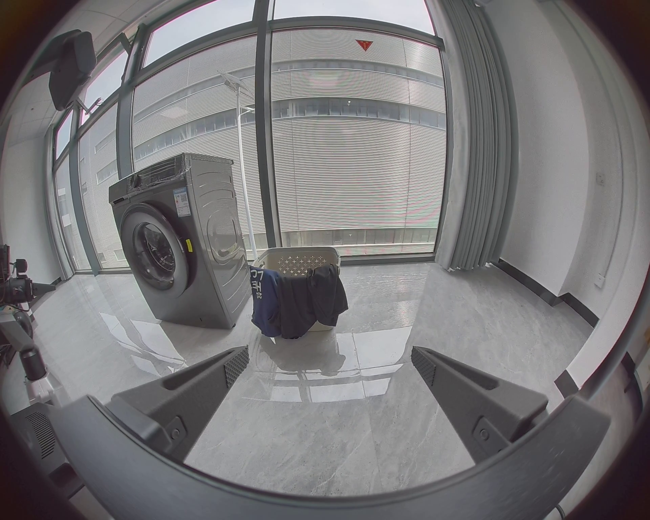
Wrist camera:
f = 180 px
the basket at pixel (295, 261) depth (from camera):
0.934 meters.
estimated depth of the point at (266, 104):
0.912 meters.
the point at (305, 100) vs the point at (372, 256) closest:
The point at (305, 100).
estimated depth of the point at (483, 288):
1.055 meters.
distance from camera to the point at (175, 282):
0.687 meters.
camera-to-point at (455, 127) distance:
0.930 meters.
